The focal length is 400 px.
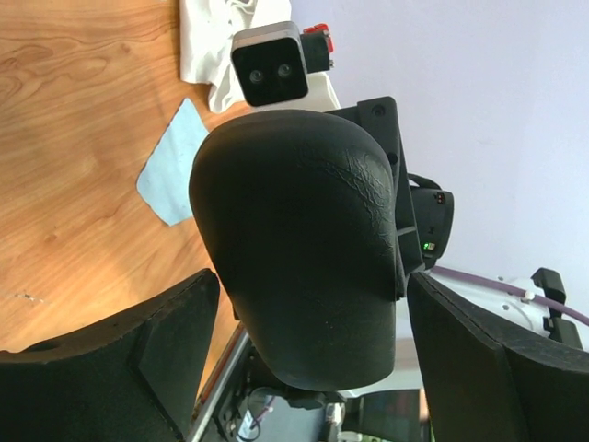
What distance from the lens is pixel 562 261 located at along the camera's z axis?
69.5cm

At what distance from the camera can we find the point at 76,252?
12.23 inches

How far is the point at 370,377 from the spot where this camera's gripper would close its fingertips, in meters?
0.05

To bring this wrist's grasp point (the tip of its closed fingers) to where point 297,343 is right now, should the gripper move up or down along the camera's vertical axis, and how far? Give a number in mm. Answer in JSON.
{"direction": "down", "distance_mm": 25}

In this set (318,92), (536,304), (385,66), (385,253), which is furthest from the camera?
(385,66)

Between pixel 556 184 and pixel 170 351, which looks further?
pixel 556 184

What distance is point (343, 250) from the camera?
0.395 ft

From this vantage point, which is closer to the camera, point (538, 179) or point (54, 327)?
point (54, 327)

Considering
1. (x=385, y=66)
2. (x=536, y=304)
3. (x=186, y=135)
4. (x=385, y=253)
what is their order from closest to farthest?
(x=385, y=253)
(x=536, y=304)
(x=186, y=135)
(x=385, y=66)

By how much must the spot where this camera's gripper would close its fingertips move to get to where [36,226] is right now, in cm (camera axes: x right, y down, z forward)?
(-18.4, -1.6, 13.0)

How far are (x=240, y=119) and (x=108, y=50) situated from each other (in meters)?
0.30

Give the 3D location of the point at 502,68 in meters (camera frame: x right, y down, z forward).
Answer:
(0.311, -0.228, 0.576)

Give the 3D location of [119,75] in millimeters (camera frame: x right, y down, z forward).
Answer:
(-153, -128, 355)

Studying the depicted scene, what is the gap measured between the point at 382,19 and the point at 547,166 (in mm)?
353

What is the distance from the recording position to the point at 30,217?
0.28m

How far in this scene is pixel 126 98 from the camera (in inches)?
14.27

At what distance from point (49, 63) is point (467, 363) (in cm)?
32.8

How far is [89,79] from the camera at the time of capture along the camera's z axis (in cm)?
32.4

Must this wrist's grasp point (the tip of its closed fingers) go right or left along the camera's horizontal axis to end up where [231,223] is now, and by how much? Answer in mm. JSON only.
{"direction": "left", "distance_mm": 25}

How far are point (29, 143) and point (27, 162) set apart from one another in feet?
0.04

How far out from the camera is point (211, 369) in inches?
19.53

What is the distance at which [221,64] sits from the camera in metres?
0.46

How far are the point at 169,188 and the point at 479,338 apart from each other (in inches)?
15.07

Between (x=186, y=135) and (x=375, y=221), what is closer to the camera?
(x=375, y=221)

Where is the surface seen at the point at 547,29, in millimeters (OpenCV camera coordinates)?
(355, -268, 537)

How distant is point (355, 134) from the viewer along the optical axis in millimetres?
109
